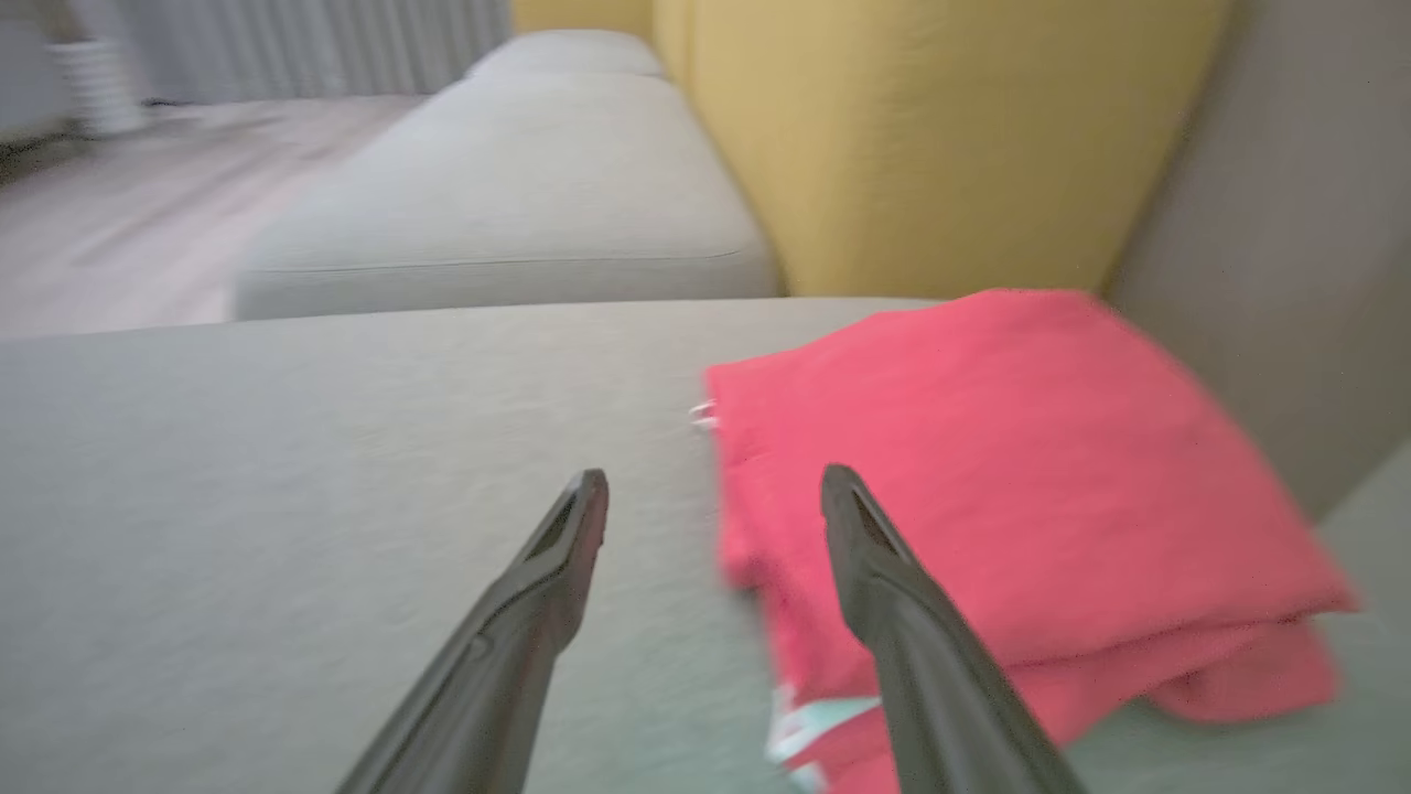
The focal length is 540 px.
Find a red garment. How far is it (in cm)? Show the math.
Position in the image: (1014, 485)
Edges: (976, 293), (1070, 741)
Size in pixels = √((1070 - 976)² + (741 - 293)²) = 458 px
True size ≈ 16.2 cm
Distance = focal length × true size / size in pixels = 540 × 16.2 / 458 = 19.1 cm
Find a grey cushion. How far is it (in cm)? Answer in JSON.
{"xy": [332, 464], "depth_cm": 22.4}
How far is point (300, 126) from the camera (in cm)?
234.4
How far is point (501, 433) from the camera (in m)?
0.244
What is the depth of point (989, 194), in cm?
46.2
